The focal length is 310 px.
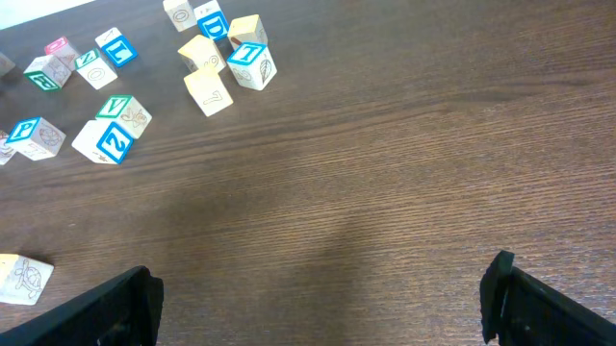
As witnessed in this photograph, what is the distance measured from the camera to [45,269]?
24.3 centimetres

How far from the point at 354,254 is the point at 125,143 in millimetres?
242

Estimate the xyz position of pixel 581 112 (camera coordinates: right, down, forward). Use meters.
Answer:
(0.188, -0.041, 0.211)

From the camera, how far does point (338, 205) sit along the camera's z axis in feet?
0.714

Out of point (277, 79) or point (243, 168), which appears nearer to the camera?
point (243, 168)

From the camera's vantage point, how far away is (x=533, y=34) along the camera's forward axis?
0.260 meters

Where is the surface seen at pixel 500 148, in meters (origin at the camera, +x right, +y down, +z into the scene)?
(0.132, -0.016, 0.211)

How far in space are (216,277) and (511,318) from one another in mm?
176

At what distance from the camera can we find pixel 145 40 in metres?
0.420

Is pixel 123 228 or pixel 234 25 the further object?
pixel 234 25

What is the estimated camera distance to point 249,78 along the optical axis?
295mm

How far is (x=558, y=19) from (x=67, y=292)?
17.78 inches

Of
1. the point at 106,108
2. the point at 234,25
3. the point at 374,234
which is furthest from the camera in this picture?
the point at 234,25

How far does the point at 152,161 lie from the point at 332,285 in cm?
20.1

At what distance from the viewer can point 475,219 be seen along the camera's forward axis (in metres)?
0.190

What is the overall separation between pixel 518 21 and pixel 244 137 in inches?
10.29

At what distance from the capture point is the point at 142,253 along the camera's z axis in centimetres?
23.6

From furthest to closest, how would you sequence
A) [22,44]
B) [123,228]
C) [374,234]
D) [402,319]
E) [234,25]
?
[22,44] > [234,25] > [123,228] > [374,234] > [402,319]

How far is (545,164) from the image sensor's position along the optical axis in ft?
0.649

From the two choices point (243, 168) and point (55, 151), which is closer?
point (243, 168)

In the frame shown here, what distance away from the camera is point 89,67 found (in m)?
0.363

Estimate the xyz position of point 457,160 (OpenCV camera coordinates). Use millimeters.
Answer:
(105, -9, 214)

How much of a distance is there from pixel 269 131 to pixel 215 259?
0.116 metres
